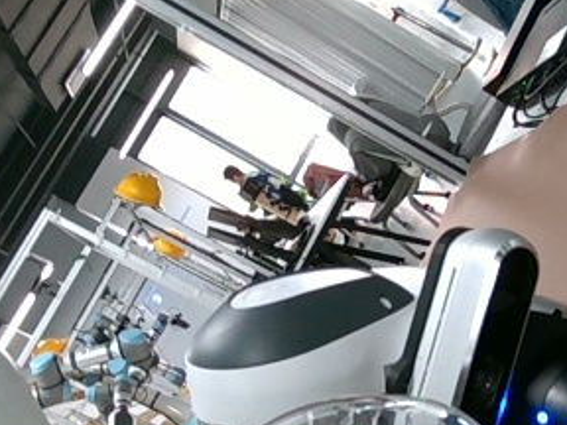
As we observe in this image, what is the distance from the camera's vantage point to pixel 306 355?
0.341 m

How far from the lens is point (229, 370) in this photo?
1.140 ft

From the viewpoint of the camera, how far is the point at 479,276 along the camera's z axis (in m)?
0.251

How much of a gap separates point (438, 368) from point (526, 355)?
53mm

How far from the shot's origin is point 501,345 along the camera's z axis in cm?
25.4

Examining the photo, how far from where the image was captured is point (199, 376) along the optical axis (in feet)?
1.175

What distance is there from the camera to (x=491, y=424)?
10.18 inches

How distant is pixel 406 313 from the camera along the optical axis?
13.96 inches

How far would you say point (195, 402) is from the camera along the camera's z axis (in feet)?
1.199

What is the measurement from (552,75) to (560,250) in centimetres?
36.0

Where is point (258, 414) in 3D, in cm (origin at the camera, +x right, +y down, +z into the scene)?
(-1.1, 9.0, 34.0)

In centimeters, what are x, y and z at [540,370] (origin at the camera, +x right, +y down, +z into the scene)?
(10.0, 6.2, 28.4)

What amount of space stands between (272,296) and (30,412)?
183mm

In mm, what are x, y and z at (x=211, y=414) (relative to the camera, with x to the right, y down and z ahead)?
(-32, 93, 354)

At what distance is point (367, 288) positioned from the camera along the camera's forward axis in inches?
14.42
